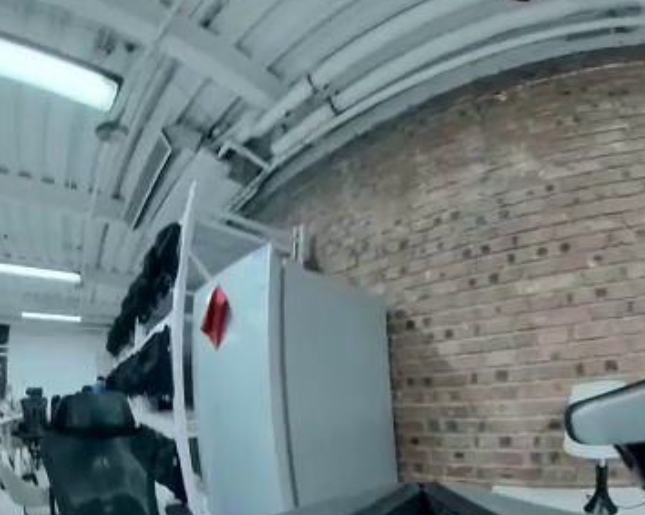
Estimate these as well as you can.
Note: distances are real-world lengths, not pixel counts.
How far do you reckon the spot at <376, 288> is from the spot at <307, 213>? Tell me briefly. My estimate is 0.73 m.
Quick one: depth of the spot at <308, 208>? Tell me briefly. I'd estimate 1.73 m.
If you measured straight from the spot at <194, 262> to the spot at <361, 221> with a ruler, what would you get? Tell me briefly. It comes to 0.76 m.
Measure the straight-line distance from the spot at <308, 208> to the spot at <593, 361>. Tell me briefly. About 1.59 m apart.
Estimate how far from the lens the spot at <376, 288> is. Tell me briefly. About 1.20 m.
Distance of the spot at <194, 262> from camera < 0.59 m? No.
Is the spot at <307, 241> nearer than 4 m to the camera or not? Yes.
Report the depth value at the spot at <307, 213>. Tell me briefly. The depth is 1.72 m.
